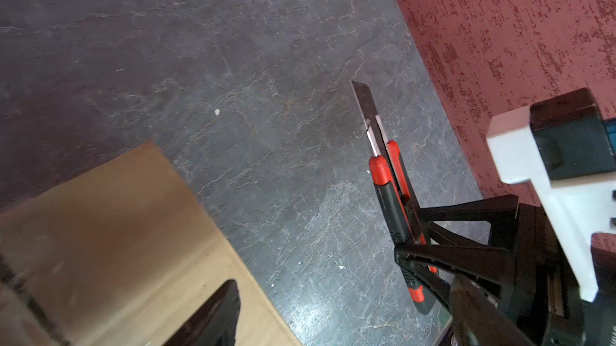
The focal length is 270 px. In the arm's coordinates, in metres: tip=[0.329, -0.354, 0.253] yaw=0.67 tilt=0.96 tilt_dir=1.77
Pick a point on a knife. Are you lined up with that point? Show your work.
Knife: at (391, 188)
Where the gripper would land if lowered vertically: (218, 262)
Gap right in the picture ≈ 0.070 m
Gap up in the picture ≈ 0.049 m
Picture right, in the arm's axes = (cos(yaw), sin(yaw)) = (cos(0.67), sin(0.67)) = (0.784, 0.621)
Picture up, in the arm's axes = (-sin(yaw), cos(yaw)) = (-0.621, 0.784)
Move = gap right × picture right + gap up × picture up = 0.070 × (0.784, 0.621) + 0.049 × (-0.621, 0.784) = (0.024, 0.082) m
Target = tip + move = (0.329, -0.354) + (0.024, 0.082) = (0.353, -0.272) m
Length of the move = √(0.024² + 0.082²) = 0.085 m
Lined up (within 0.02 m)? 0.085 ≥ 0.02, so no
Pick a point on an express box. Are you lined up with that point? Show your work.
Express box: at (114, 233)
Where the gripper would land if lowered vertically: (218, 262)
Gap right in the picture ≈ -0.074 m
Gap up in the picture ≈ 0.021 m
Picture right, in the arm's axes = (cos(yaw), sin(yaw)) = (cos(0.67), sin(0.67)) = (0.784, 0.621)
Picture up, in the arm's axes = (-sin(yaw), cos(yaw)) = (-0.621, 0.784)
Move = gap right × picture right + gap up × picture up = -0.074 × (0.784, 0.621) + 0.021 × (-0.621, 0.784) = (-0.071, -0.029) m
Target = tip + move = (0.329, -0.354) + (-0.071, -0.029) = (0.258, -0.383) m
Length of the move = √((-0.071)² + (-0.029)²) = 0.077 m
Lined up (within 0.02 m)? 0.077 ≥ 0.02, so no
